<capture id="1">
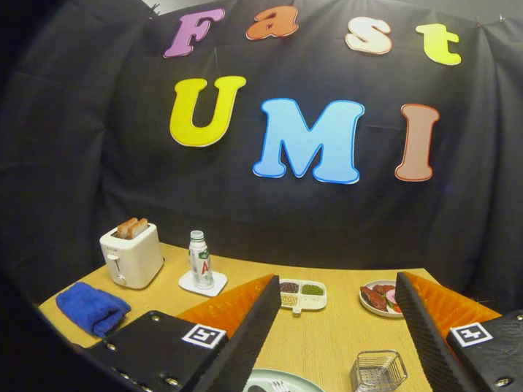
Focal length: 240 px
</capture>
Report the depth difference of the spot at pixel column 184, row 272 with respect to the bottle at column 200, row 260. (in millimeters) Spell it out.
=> One hundred two millimetres.
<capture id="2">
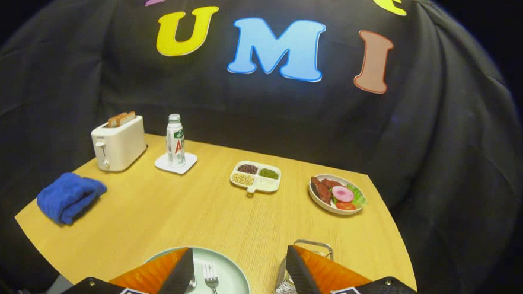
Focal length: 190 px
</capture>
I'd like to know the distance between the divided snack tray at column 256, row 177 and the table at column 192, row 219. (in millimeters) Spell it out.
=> Two hundred fifty-three millimetres.
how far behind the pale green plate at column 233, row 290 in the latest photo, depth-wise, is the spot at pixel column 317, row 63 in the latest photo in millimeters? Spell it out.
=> Three hundred forty-three millimetres.
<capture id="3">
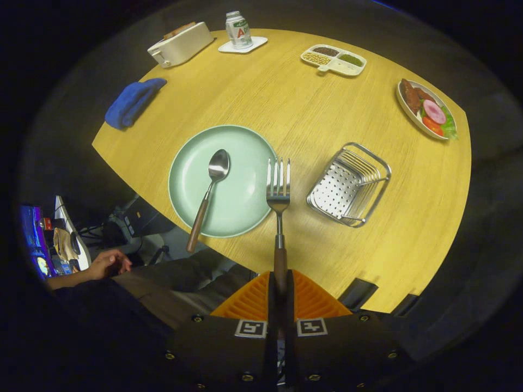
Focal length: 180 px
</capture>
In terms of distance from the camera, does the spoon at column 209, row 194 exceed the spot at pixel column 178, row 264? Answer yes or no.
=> No.
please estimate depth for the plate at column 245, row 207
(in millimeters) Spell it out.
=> Two hundred ninety-seven millimetres.
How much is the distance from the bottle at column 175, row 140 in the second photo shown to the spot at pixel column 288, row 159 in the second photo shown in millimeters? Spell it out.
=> Four hundred twenty millimetres.
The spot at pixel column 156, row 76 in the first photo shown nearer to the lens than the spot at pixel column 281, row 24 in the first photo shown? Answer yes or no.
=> No.
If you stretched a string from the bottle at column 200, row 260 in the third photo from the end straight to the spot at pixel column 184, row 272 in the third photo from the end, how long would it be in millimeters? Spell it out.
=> One hundred sixty millimetres.
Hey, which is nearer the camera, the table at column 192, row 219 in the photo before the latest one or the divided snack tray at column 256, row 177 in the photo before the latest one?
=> The table.
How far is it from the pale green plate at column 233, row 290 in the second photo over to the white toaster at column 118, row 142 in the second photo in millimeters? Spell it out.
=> Five hundred fifty-eight millimetres.
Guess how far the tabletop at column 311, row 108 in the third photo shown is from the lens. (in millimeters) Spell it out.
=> Three hundred four millimetres.
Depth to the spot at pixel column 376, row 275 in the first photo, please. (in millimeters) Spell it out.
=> Six hundred forty-nine millimetres.
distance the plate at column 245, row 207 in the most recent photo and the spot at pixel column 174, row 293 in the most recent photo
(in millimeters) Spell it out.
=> Two hundred eighty-two millimetres.
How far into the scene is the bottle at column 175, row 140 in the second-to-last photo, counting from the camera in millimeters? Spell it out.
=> Five hundred forty-eight millimetres.
